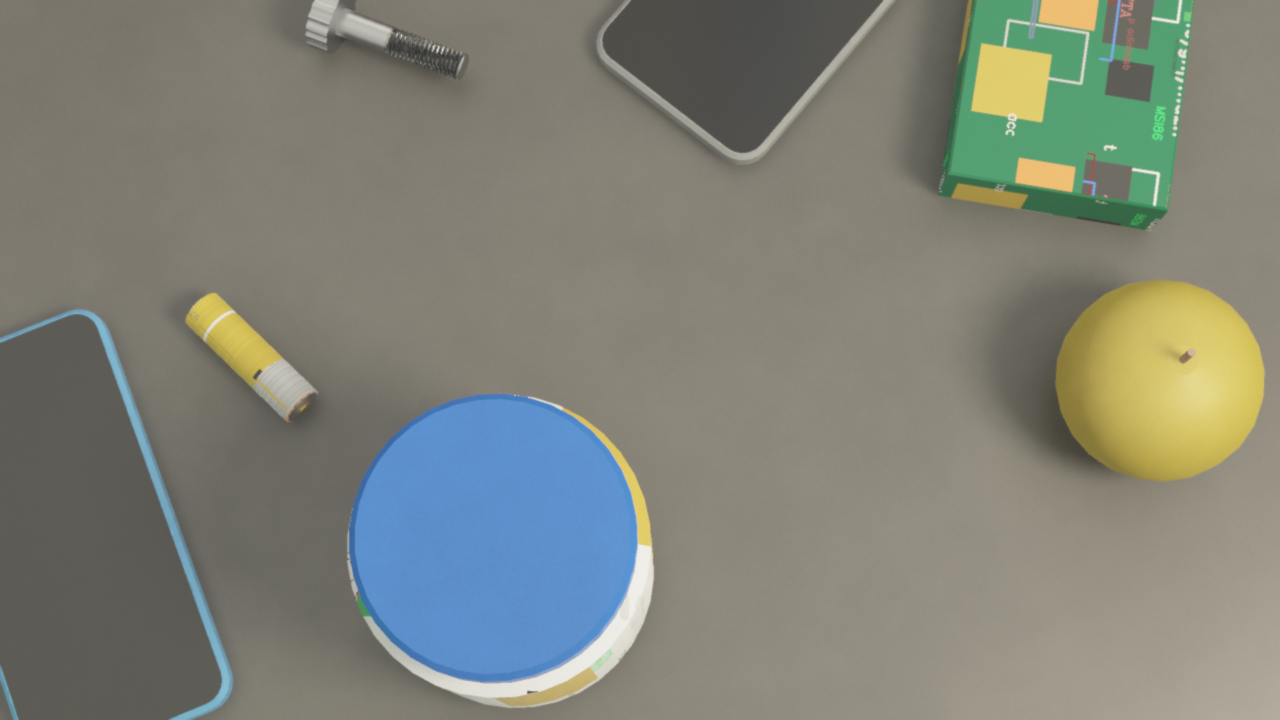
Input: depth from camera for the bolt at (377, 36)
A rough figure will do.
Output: Around 647mm.
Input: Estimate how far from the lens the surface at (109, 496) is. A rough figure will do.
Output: 622mm, roughly.
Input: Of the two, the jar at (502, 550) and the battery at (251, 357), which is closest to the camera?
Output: Going with the jar.
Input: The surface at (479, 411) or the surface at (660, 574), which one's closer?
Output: The surface at (479, 411) is nearer.
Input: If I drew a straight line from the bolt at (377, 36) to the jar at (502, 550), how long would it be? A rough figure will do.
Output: Close to 212mm.
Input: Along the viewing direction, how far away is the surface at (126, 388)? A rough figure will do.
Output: I'd estimate 631mm.
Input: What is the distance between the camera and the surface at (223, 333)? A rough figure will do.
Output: Around 627mm.
